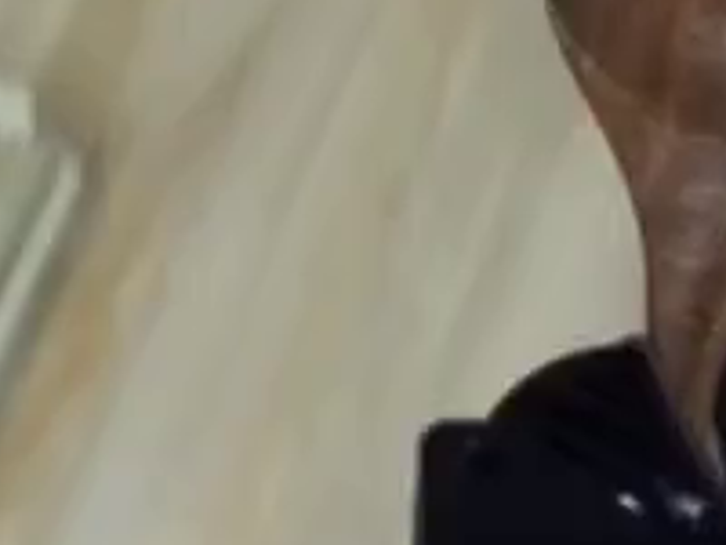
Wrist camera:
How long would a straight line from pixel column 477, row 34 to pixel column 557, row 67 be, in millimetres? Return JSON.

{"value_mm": 35}

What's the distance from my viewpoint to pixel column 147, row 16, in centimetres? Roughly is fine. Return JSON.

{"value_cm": 55}

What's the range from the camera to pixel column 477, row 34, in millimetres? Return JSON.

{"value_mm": 502}

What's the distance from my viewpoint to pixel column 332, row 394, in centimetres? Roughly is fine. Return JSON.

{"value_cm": 48}

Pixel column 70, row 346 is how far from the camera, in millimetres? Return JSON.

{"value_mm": 519}

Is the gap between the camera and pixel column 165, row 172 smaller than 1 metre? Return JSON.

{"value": true}

